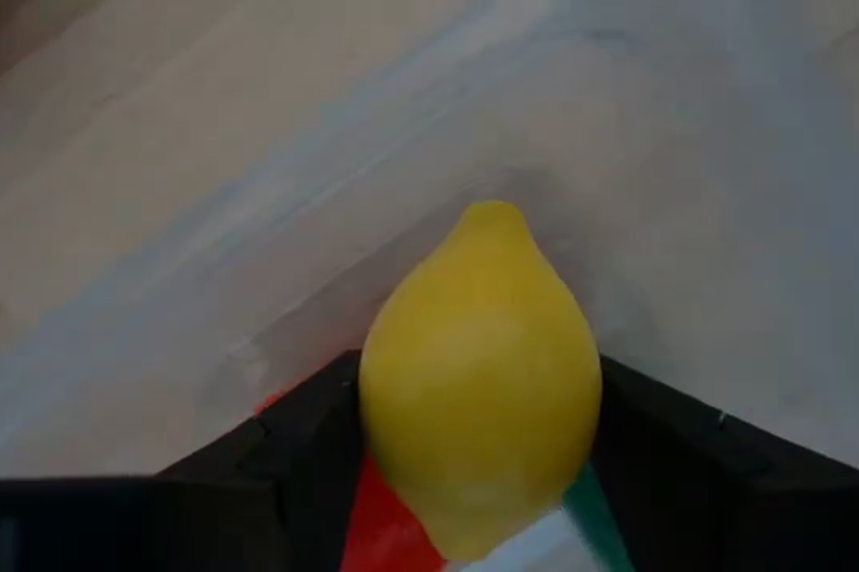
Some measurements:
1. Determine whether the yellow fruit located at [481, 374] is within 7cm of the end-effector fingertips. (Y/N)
Y.
